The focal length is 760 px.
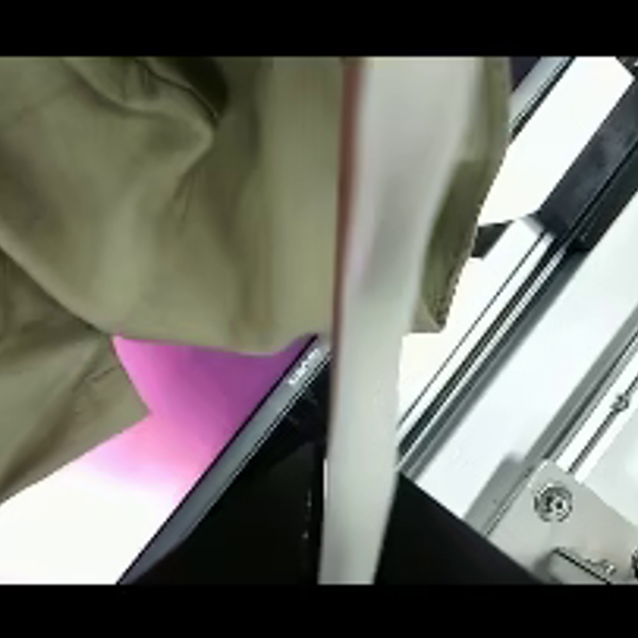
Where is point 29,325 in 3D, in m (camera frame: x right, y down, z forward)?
(-0.111, 0.002, 0.286)

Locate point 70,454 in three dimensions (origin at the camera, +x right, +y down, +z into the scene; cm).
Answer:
(-10.2, 5.6, 30.6)

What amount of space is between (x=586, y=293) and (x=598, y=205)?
46mm

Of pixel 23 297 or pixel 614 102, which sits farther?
pixel 614 102

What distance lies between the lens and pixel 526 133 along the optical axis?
38.1 cm

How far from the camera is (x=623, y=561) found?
0.383m

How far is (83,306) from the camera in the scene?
283 mm

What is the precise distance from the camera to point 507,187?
1.248 ft

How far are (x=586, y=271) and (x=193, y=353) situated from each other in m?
0.206

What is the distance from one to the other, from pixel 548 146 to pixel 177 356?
212 mm

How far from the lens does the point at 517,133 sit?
37.8 centimetres

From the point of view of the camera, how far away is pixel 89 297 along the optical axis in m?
0.282

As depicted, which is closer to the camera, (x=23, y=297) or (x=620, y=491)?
(x=23, y=297)

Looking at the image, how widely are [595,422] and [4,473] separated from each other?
11.25 inches

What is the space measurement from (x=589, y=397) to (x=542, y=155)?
12.7 cm

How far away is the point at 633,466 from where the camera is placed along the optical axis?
0.402 m

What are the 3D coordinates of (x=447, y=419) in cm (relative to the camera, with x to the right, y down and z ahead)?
(6.5, 5.1, 38.1)

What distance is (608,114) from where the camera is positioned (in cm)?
39.5

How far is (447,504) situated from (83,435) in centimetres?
18.2

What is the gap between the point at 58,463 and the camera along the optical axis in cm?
30.4
